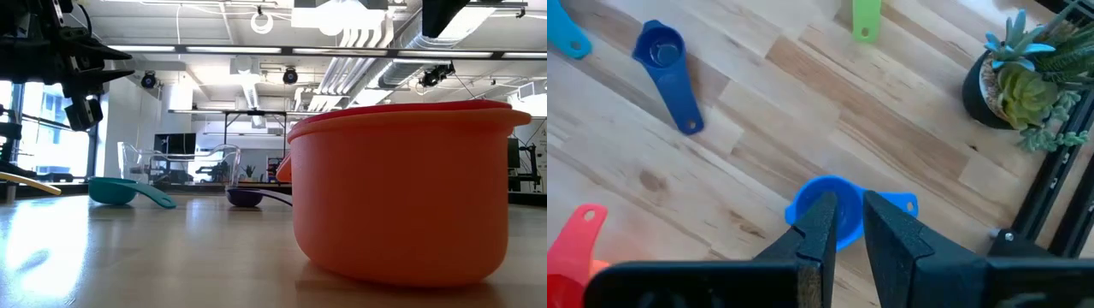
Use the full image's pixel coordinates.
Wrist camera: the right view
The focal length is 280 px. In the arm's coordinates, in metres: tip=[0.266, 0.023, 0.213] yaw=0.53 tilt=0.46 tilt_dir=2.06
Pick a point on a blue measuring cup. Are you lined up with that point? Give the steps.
Blue measuring cup: at (848, 209)
Where the gripper would land: (830, 188)
Error right in the picture ≈ 0.019 m
Error up in the picture ≈ -0.021 m
Picture right, in the arm's axes = (cos(yaw), sin(yaw)) = (cos(0.53), sin(0.53)) = (0.863, 0.506)
Picture up, in the arm's axes = (-sin(yaw), cos(yaw)) = (-0.506, 0.863)
Move = error right × picture right + error up × picture up = 0.019 × (0.863, 0.506) + (-0.021) × (-0.506, 0.863) = (0.027, -0.009) m
Target = tip + move = (0.266, 0.023) + (0.027, -0.009) = (0.293, 0.014) m
Distance to move = √(0.027² + (-0.009)²) = 0.028 m
Lined up (within 0.02 m)? 0.028 ≥ 0.02, so no
